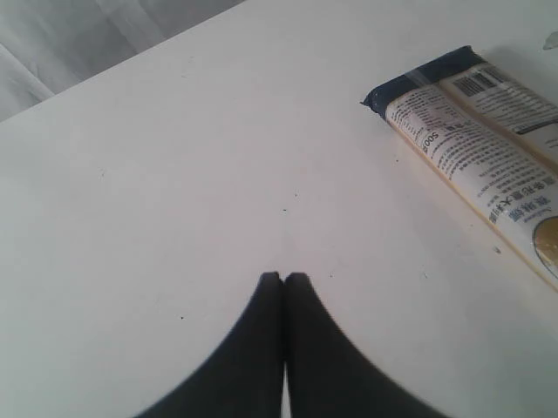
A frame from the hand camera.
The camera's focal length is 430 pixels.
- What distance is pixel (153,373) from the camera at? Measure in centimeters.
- 27.9 cm from the camera.
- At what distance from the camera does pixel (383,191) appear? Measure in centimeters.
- Around 30.1 cm.
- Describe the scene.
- A mostly bare white surface is seen from above, with a printed packet with a dark-blue end lying at the right, cut off by the edge of the photo. A dark gripper part sticks up from the bottom edge, and a bit of something grey shows at the top right.
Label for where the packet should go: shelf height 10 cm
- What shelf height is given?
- 10 cm
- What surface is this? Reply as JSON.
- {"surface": "plain white flat surface with a few small dark specks"}
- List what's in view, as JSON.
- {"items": ["printed packet with a dark-blue end", "white surface", "dark gripper part", "partly visible grey object"]}
